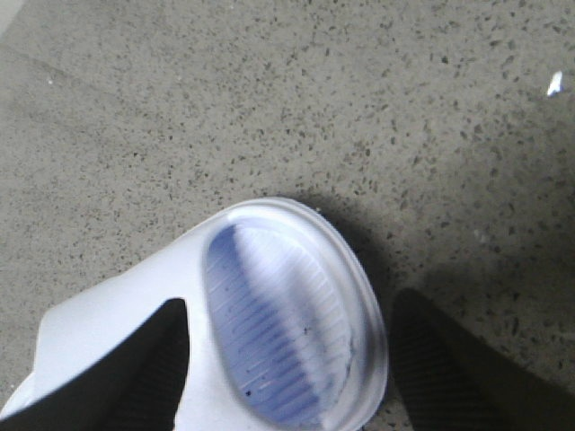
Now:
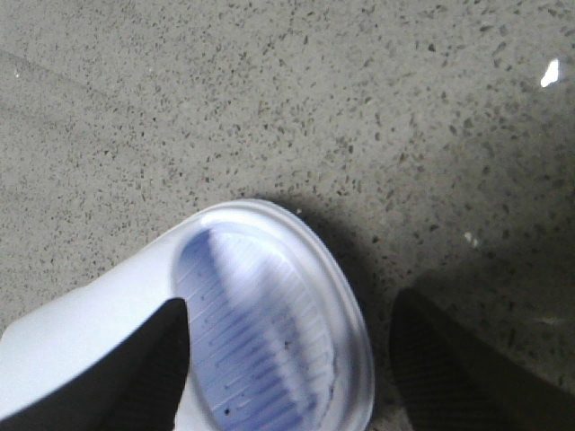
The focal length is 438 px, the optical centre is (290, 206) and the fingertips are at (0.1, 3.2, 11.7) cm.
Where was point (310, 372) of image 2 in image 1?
[328, 354]
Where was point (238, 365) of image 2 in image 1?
[259, 350]
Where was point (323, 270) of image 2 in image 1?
[343, 261]
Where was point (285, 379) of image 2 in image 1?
[304, 362]
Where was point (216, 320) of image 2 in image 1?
[240, 309]
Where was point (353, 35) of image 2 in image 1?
[372, 48]
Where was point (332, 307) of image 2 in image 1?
[351, 295]
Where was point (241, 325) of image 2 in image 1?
[263, 313]
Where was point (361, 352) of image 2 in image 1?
[376, 336]
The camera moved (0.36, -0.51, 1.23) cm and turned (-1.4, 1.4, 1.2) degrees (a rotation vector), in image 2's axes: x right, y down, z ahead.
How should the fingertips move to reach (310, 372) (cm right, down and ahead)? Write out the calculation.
Match in image 1: (328, 354)
Lens distortion: small
Without the rotation = (328, 354) rotated by (1.4, -1.4, -1.2) degrees = (320, 341)
Parallax in y = 341 - 372 = -31 px
Pixels from centre = 341 - 206 = 135 px
Depth = (focal length × move down - pixels from centre × move ahead) / parallax = (438 × (-0.51) - 135 × 1.23) / (-31) = (-223.38 - 166.05) / (-31) = -389.43 / (-31) = 12.6 cm
Right of the camera = (x - centre x) × depth / focal length = (310 - 290) × 12.6 / 438 = 0.6 cm
Down from the camera = (y - centre y) × depth / focal length = (372 - 206) × 12.6 / 438 = 4.8 cm
Offset = (right, down, depth) - fingertips = (0.6, 4.8, 12.6) - (0.1, 3.2, 11.7) = (0.5, 1.6, 0.9) cm
Would closing now pinch that exact spot? maybe
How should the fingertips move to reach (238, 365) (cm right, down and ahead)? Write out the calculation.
Match in image 1: (259, 350)
Lens distortion: small
Without the rotation = (259, 350) rotated by (1.4, -1.4, -1.2) degrees = (251, 339)
Parallax in y = 339 - 365 = -26 px
Pixels from centre = 339 - 206 = 133 px
Depth = (focal length × move down - pixels from centre × move ahead) / parallax = (438 × (-0.51) - 133 × 1.23) / (-26) = (-223.38 - 163.59) / (-26) = -386.97 / (-26) = 14.9 cm
Right of the camera = (x - centre x) × depth / focal length = (238 - 290) × 14.9 / 438 = -1.8 cm
Down from the camera = (y - centre y) × depth / focal length = (365 - 206) × 14.9 / 438 = 5.4 cm
Offset = (right, down, depth) - fingertips = (-1.8, 5.4, 14.9) - (0.1, 3.2, 11.7) = (-1.9, 2.2, 3.2) cm
Would closing now pinch that exact spot? no
